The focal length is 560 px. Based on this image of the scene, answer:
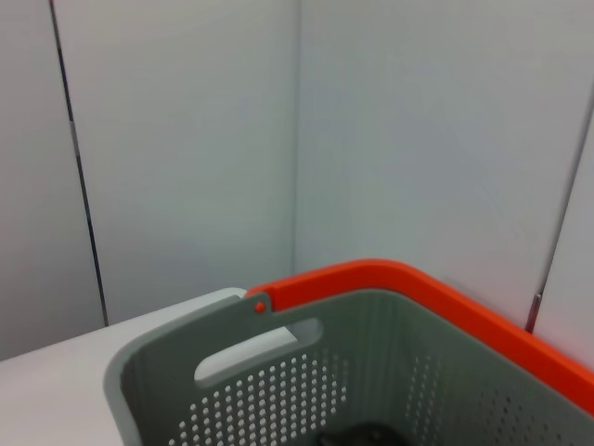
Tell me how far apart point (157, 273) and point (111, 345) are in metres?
0.165

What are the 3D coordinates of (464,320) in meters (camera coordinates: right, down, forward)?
(0.129, 0.074, 0.449)

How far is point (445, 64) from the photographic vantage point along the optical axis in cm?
53.8

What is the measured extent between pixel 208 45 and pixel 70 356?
400 mm

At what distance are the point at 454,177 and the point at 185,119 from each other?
354mm

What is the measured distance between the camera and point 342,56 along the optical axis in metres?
0.679

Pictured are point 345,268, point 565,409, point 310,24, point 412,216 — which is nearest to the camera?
point 565,409

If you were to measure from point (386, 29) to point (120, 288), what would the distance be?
0.484 m

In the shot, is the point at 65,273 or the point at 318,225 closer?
the point at 65,273

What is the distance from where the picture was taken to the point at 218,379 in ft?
1.406

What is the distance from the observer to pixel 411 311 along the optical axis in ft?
1.581

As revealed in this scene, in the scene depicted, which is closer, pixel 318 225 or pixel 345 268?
pixel 345 268

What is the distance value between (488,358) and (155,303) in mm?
530

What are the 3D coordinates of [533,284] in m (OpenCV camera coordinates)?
(0.204, 0.052, 0.502)

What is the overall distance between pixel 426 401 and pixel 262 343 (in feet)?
0.746

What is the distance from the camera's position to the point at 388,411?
530 millimetres

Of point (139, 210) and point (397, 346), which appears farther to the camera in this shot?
point (139, 210)

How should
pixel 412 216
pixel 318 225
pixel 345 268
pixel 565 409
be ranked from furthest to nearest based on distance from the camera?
1. pixel 318 225
2. pixel 412 216
3. pixel 345 268
4. pixel 565 409

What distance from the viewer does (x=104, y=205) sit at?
2.349ft

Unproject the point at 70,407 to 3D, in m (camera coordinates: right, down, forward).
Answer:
(-0.232, 0.181, 0.567)

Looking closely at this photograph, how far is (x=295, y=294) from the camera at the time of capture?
44.0 centimetres

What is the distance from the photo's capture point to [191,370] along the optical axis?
0.401 meters

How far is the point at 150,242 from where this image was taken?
30.51 inches
